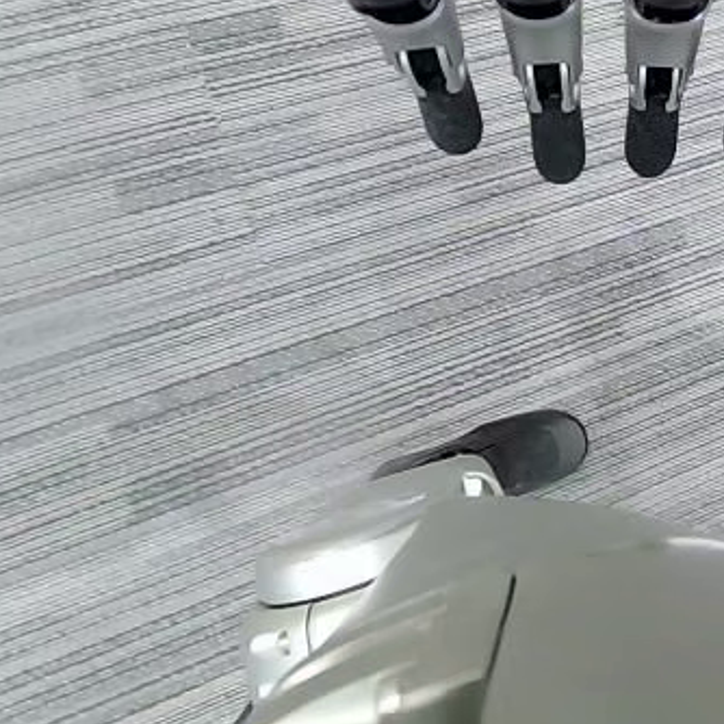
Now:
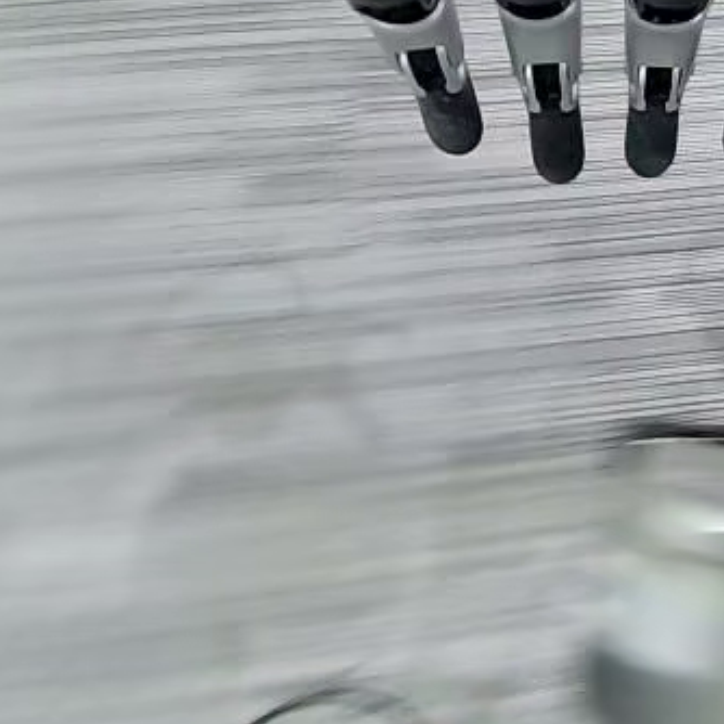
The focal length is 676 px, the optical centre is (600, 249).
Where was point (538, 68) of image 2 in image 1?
on the gripper
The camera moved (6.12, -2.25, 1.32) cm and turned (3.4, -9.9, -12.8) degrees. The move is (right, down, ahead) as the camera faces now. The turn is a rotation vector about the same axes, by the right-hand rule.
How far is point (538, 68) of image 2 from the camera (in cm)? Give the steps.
Same point in image 1: it moves with the camera, so can't triangulate
Depth by eye ~ 14.2 cm
